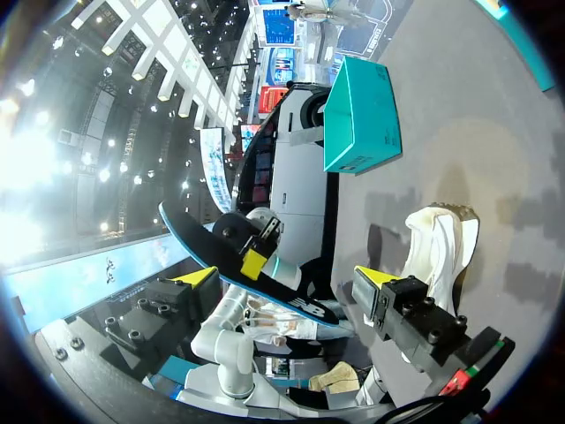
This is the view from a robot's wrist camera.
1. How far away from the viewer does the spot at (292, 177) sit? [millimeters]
2681 millimeters
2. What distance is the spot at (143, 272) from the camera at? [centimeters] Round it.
443 centimeters
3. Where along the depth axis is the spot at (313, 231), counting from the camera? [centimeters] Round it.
271 centimeters
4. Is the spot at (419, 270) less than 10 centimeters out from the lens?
No
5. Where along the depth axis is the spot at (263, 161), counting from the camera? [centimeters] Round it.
285 centimeters
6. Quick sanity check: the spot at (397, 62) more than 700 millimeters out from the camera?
No
